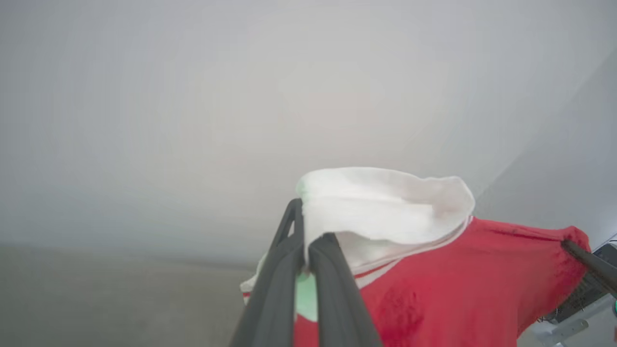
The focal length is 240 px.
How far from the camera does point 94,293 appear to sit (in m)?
0.225

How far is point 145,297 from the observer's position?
0.801 feet

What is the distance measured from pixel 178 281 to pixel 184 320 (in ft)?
0.159

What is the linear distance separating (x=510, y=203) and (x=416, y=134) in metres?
0.353

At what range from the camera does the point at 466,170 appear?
0.478 meters

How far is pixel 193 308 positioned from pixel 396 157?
15.22 inches

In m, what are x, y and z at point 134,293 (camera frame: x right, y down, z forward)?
(-0.181, 0.136, 0.242)

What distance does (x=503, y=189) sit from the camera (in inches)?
20.93

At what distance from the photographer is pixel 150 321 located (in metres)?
0.227

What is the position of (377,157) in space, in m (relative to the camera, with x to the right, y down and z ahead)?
(0.133, -0.014, 0.432)

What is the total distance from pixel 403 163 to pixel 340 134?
144mm

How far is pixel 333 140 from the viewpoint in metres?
0.409

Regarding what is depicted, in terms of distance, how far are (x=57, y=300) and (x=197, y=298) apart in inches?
5.01

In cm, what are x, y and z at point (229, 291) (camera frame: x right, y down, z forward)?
(-9.5, 16.0, 29.4)

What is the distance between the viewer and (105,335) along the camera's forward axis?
201 mm

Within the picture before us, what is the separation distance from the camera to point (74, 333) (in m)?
0.192

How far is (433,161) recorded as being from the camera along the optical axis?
0.452m
